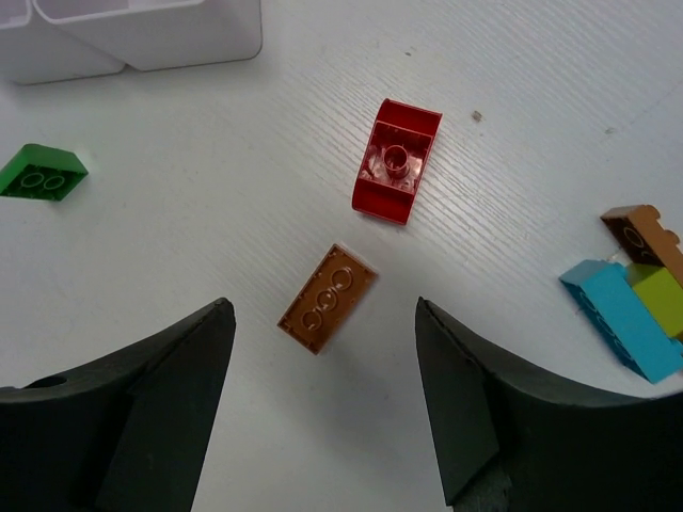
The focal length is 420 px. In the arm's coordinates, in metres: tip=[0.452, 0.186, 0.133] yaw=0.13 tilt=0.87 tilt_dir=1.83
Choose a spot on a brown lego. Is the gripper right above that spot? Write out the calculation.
Brown lego: at (339, 280)
Spot straight below the gripper: (359, 285)
Offset right in the image ≈ -0.012 m
Offset up in the image ≈ 0.003 m
Image right, in the arm's axes = (cos(yaw), sin(yaw)) = (cos(0.13), sin(0.13)) = (0.992, 0.130)
Image up, in the arm's axes = (-sin(yaw), cos(yaw)) = (-0.130, 0.992)
Move = offset right * image right + offset up * image up = -0.012 * (0.992, 0.130) + 0.003 * (-0.130, 0.992) = (-0.012, 0.001) m
New position = tip + move = (0.452, 0.186) + (-0.012, 0.001) = (0.440, 0.187) m
Distance to move = sqrt((-0.012)^2 + 0.001^2) = 0.012 m
Lined up (within 0.02 m)? 0.012 < 0.02, so yes
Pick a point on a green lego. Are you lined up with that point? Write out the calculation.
Green lego: at (46, 173)
Spot straight below the gripper: (359, 285)
Offset right in the image ≈ -0.206 m
Offset up in the image ≈ 0.070 m
Image right, in the arm's axes = (cos(yaw), sin(yaw)) = (cos(0.13), sin(0.13)) = (0.992, 0.130)
Image up, in the arm's axes = (-sin(yaw), cos(yaw)) = (-0.130, 0.992)
Move = offset right * image right + offset up * image up = -0.206 * (0.992, 0.130) + 0.070 * (-0.130, 0.992) = (-0.213, 0.043) m
New position = tip + move = (0.452, 0.186) + (-0.213, 0.043) = (0.239, 0.229) m
Distance to move = sqrt((-0.213)^2 + 0.043^2) = 0.217 m
Lined up (within 0.02 m)? 0.217 >= 0.02, so no
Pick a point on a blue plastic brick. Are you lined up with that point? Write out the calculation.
Blue plastic brick: at (596, 283)
Spot straight below the gripper: (359, 285)
Offset right in the image ≈ 0.126 m
Offset up in the image ≈ 0.005 m
Image right, in the arm's axes = (cos(yaw), sin(yaw)) = (cos(0.13), sin(0.13)) = (0.992, 0.130)
Image up, in the arm's axes = (-sin(yaw), cos(yaw)) = (-0.130, 0.992)
Move = offset right * image right + offset up * image up = 0.126 * (0.992, 0.130) + 0.005 * (-0.130, 0.992) = (0.124, 0.021) m
New position = tip + move = (0.452, 0.186) + (0.124, 0.021) = (0.576, 0.207) m
Distance to move = sqrt(0.124^2 + 0.021^2) = 0.126 m
Lined up (within 0.02 m)? 0.126 >= 0.02, so no
